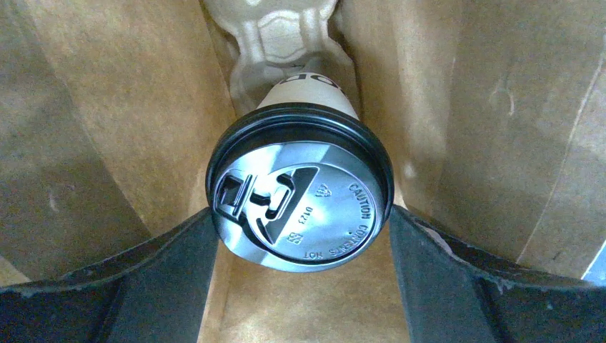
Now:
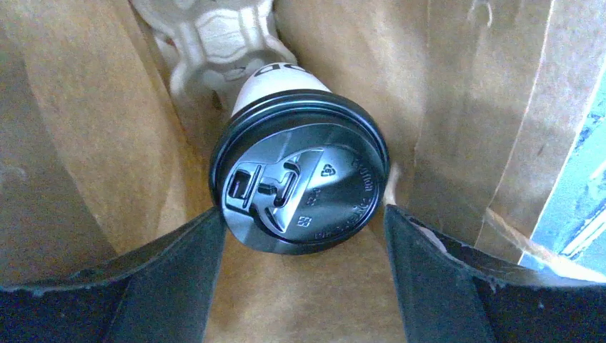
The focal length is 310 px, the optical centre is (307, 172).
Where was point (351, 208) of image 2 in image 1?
moved
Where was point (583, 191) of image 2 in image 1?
out of view
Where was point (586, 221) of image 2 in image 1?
out of view
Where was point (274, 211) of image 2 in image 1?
moved
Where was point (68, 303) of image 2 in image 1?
on the gripper
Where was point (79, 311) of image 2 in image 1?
on the gripper
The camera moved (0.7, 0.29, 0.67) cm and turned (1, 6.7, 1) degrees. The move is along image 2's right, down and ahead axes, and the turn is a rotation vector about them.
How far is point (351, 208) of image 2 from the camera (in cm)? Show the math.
Same point in image 1: it moved, so can't triangulate
Estimated depth ≈ 12.8 cm
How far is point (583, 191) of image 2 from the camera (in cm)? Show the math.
Same point in image 1: out of view, so can't triangulate
Estimated depth ≈ 24.7 cm
